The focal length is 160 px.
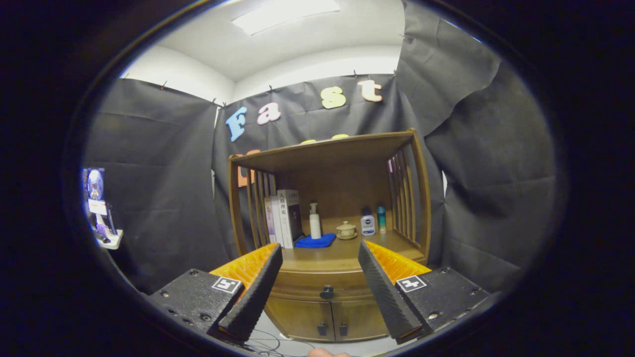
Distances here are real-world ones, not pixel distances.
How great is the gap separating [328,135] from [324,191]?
576mm

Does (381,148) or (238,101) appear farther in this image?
(238,101)

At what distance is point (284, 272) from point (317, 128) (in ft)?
3.51

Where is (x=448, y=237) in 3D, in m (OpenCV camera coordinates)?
(0.810, 0.420, 0.709)

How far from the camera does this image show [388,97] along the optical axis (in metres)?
1.09

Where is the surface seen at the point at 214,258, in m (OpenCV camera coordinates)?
(-0.893, 0.736, 0.931)

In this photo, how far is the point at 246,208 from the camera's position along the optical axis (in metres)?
1.08

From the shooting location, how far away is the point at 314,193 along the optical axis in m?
0.75

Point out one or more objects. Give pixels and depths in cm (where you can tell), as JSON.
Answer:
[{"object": "white pump bottle", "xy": [315, 221], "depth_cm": 68.6}, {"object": "slim teal bottle", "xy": [381, 219], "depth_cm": 66.5}, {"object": "blue cloth", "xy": [315, 241], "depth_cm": 59.3}, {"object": "wooden cabinet", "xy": [421, 198], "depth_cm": 36.3}, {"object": "dark knob", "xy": [326, 292], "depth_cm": 31.7}, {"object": "small white shelf", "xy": [113, 242]}]

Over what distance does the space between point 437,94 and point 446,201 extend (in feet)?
2.65

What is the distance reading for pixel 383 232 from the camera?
0.65 meters

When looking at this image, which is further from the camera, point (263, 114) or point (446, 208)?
point (263, 114)

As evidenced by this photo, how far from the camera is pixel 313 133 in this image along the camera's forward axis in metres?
1.14

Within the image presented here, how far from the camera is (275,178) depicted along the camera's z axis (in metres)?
0.75

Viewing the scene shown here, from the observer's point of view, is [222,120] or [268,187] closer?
[268,187]

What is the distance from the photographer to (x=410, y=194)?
45.4 cm

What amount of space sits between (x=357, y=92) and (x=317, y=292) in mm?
1497

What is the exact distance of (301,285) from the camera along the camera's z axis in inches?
14.08
